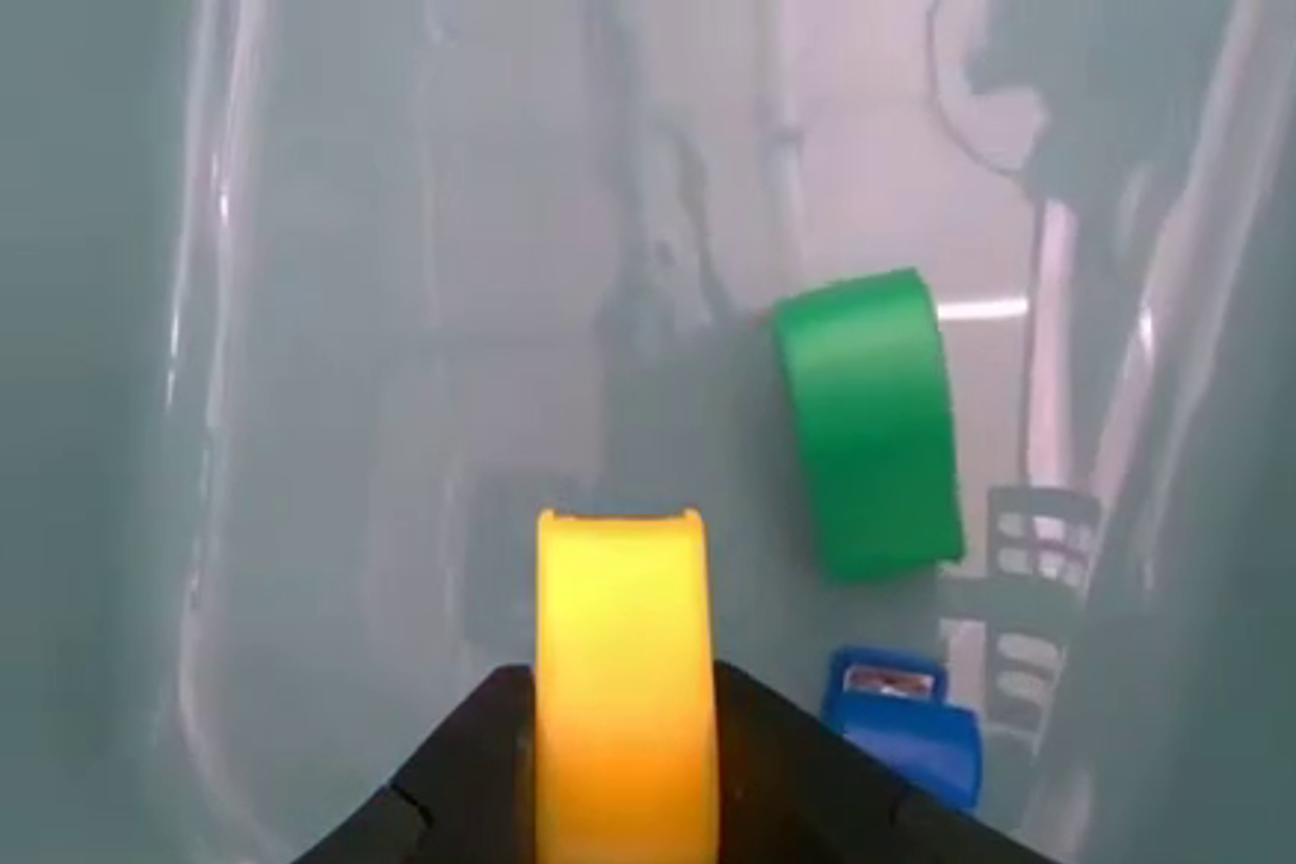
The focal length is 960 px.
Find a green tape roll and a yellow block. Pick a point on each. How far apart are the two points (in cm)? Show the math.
Green tape roll: pixel (856, 329), depth ≈ 11.4 cm
Yellow block: pixel (625, 676), depth ≈ 9.5 cm
Offset in the image plane ≈ 4.8 cm
Depth offset = 11.4 - 9.5 = 1.9 cm
Total distance = sqrt(offset in the image plane^2 + depth offset^2) = sqrt(4.8^2 + 1.9^2) = 5.2 cm
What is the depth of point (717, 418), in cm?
14.0
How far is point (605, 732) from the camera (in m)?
0.093
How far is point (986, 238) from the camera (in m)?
0.129
